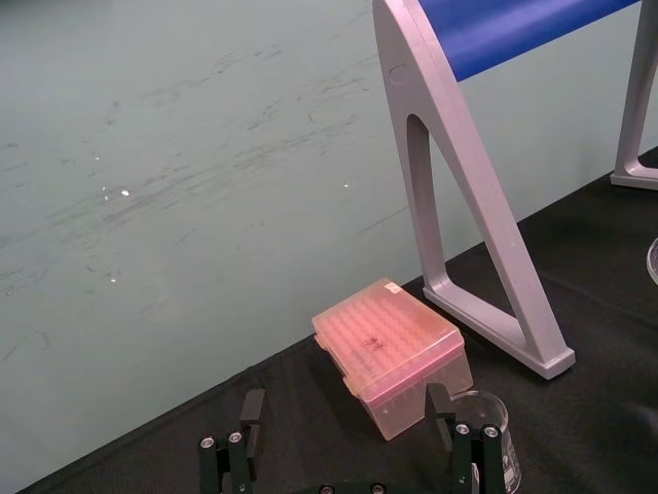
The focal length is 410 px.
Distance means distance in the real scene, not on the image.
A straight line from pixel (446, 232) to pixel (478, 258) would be 0.37 m long.
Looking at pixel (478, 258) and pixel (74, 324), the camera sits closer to pixel (478, 258).
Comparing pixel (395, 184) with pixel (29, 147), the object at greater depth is pixel (395, 184).
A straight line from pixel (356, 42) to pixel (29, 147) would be 0.50 m long.
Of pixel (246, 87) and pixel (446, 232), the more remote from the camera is pixel (446, 232).
